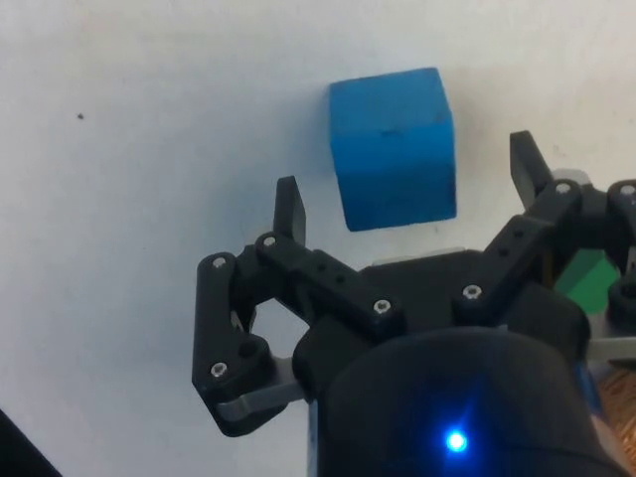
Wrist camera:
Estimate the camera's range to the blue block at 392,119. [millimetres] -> Approximately 242mm.
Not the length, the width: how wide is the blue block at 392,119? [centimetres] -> Approximately 4.7cm.
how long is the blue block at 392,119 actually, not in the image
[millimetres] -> Approximately 68mm.
